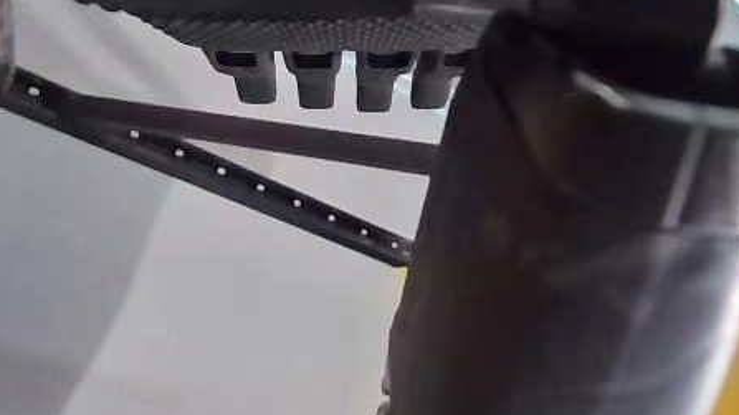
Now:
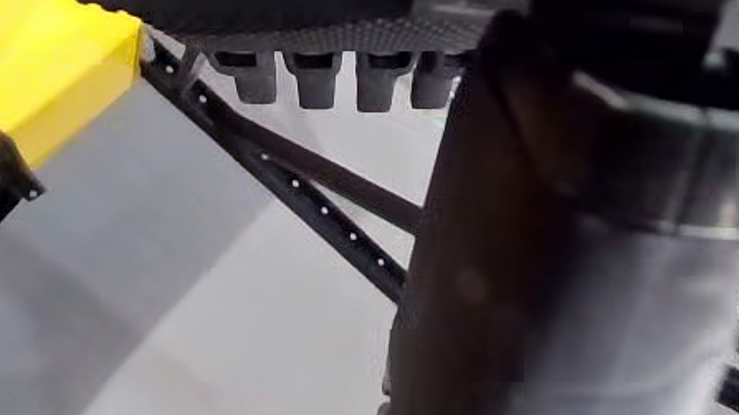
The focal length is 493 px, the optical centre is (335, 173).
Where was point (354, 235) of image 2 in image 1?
[261, 186]
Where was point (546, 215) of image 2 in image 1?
on the gripper
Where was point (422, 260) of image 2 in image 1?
on the gripper
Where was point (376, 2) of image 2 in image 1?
on the gripper
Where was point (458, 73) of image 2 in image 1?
on the gripper
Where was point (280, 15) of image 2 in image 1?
on the gripper
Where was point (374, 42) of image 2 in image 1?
on the gripper
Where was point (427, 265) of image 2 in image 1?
on the gripper
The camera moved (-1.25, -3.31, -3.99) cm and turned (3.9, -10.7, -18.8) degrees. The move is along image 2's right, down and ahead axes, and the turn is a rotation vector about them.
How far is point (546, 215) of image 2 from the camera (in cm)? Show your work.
Same point in image 1: it moves with the camera, so can't triangulate
Depth by eye ≈ 4.7 cm
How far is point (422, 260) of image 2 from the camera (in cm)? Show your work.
Same point in image 1: it moves with the camera, so can't triangulate
Depth by eye ≈ 6.4 cm
